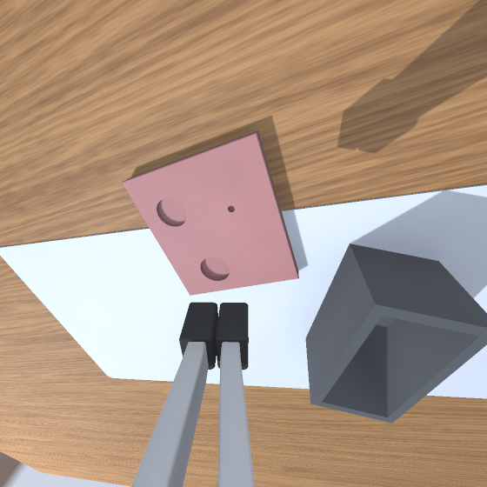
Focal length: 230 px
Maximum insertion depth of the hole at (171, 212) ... 0.3 centimeters
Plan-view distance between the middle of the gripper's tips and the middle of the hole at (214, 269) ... 3.9 centimeters
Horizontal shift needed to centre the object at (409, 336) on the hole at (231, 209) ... 12.0 centimeters
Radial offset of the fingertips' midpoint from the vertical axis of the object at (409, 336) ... 10.4 centimeters
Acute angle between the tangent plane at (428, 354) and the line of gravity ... 0 degrees
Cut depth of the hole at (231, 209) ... 0.3 centimeters
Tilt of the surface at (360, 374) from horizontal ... 90 degrees
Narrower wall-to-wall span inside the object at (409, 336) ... 4.3 centimeters
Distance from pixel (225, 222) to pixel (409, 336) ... 13.7 centimeters
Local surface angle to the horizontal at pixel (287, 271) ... 0 degrees
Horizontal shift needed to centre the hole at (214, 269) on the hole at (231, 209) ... 4.9 centimeters
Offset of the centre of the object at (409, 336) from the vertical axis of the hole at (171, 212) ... 15.0 centimeters
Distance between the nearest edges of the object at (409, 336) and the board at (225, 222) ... 2.5 centimeters
